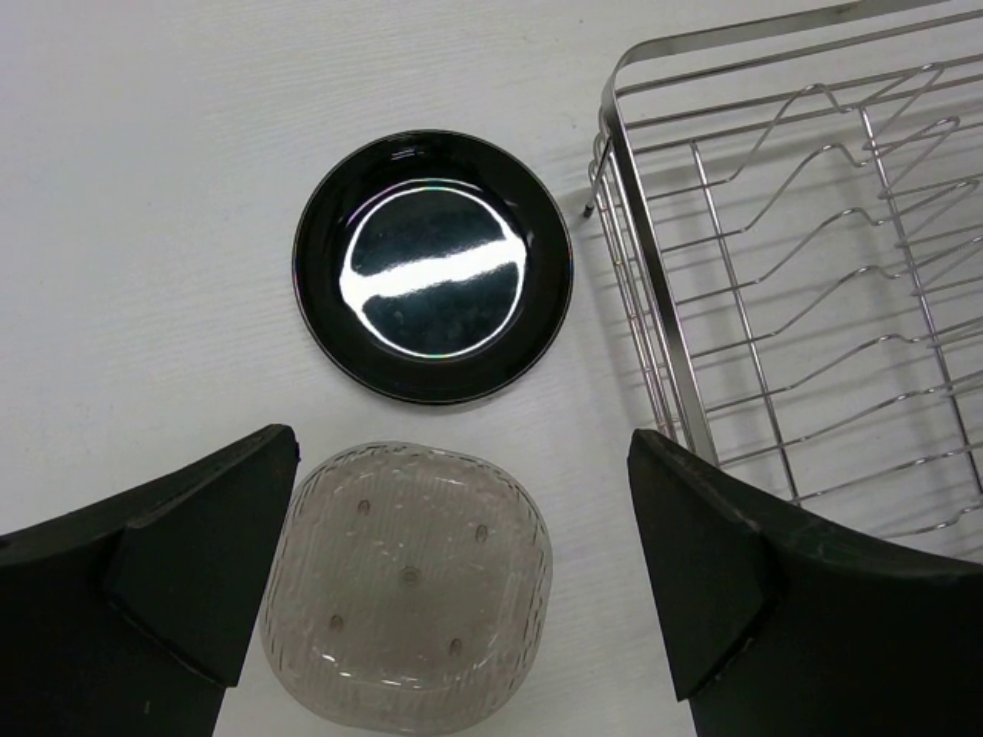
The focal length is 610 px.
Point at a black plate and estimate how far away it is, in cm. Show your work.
Position in the image: (435, 267)
Endpoints: (294, 267), (572, 267)
Size in pixels = 572 - 294 = 278 px
Actual size ≈ 15.0 cm
Distance = focal length × actual size / size in pixels = 610 × 15.0 / 278 = 32.9 cm
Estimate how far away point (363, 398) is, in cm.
33.2
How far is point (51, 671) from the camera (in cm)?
6.8
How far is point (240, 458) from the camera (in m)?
0.119
